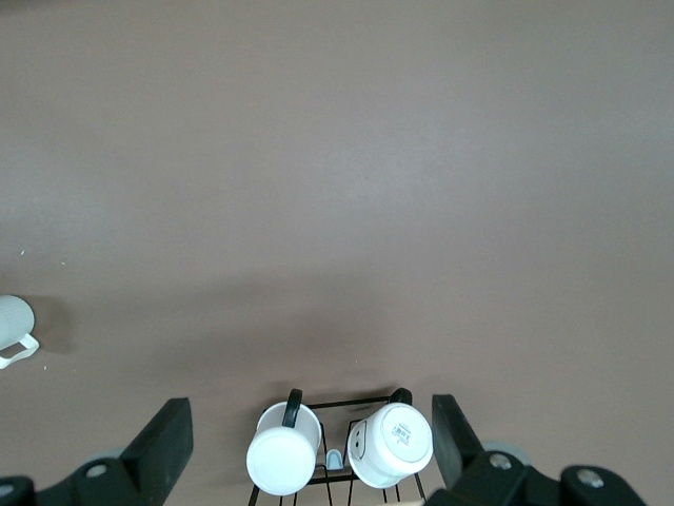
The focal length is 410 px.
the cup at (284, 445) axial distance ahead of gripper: 31.7 cm
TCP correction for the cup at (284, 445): left 5.4 cm, then down 21.5 cm
